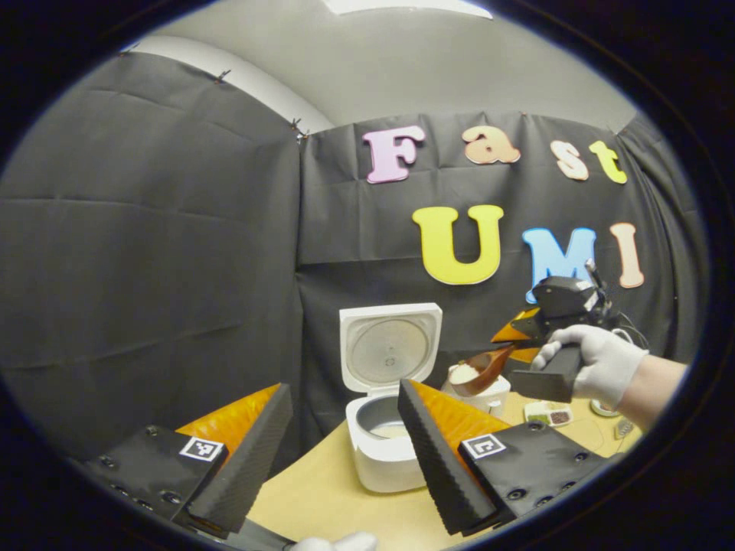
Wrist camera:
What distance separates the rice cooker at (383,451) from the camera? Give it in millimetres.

approx. 326 mm

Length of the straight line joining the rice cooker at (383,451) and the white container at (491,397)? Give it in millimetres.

approx. 328 mm

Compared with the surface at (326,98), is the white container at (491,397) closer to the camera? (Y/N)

Y

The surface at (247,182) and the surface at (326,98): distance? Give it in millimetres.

approx. 2143 mm

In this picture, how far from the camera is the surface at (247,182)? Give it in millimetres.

approx. 790 mm

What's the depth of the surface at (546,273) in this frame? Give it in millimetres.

approx. 742 mm

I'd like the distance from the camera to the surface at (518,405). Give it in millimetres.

approx. 583 mm

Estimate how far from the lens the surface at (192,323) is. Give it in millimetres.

approx. 558 mm

